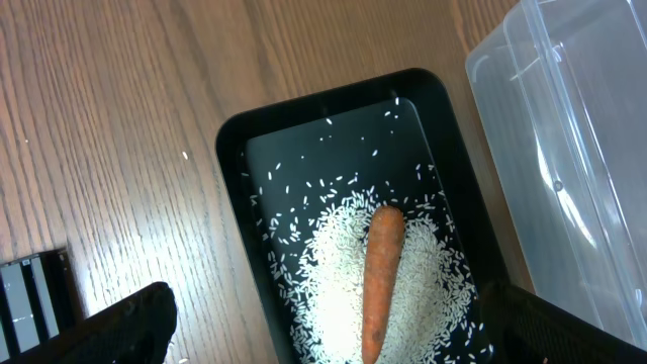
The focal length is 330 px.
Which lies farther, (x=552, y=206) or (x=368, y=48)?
(x=368, y=48)

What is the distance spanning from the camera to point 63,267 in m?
0.252

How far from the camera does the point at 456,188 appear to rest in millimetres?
285

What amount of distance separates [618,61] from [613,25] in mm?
30

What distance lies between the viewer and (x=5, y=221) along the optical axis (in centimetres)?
25.0

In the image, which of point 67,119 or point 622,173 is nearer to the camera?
point 67,119

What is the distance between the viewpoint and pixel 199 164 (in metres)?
0.272

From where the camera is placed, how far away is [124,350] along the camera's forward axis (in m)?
0.074

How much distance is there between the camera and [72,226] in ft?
0.837

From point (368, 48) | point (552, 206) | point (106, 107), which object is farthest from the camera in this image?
point (368, 48)

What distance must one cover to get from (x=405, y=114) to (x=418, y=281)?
14.8 cm

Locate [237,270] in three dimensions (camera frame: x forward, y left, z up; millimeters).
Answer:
(268, 73, -72)

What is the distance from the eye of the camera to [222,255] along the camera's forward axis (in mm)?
268

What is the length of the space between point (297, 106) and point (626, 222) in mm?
329

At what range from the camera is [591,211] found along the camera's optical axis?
213 millimetres

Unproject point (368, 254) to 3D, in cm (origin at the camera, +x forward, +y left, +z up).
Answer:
(26.5, -3.4, -5.8)

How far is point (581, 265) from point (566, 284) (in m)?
0.032

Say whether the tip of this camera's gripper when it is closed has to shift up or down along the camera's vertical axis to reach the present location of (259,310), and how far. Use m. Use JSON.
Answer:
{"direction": "down", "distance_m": 0.071}

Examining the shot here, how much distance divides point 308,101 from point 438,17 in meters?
0.163

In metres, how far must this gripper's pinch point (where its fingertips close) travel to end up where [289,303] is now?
0.188

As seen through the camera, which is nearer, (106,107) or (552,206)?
(552,206)

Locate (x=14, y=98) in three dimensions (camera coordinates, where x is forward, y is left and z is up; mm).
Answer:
(259, 248, 67)

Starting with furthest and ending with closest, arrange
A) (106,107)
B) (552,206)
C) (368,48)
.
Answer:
(368,48)
(106,107)
(552,206)

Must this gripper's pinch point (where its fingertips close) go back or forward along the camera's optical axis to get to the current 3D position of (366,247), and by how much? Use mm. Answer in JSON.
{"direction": "forward", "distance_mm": 185}

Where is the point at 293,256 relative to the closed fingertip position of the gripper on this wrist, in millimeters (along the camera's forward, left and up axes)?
(177, 26, -27)

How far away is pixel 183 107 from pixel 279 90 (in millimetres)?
82

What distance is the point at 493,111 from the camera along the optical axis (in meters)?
0.287
